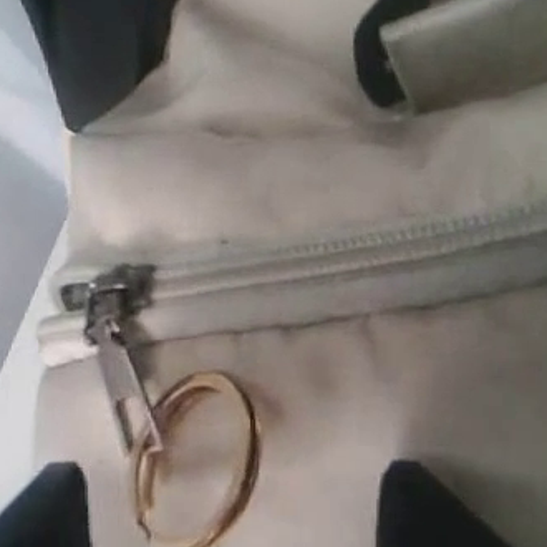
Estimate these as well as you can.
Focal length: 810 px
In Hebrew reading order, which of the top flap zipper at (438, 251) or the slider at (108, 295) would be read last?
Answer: The slider
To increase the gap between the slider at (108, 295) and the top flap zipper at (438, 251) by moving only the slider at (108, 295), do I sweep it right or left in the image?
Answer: Left
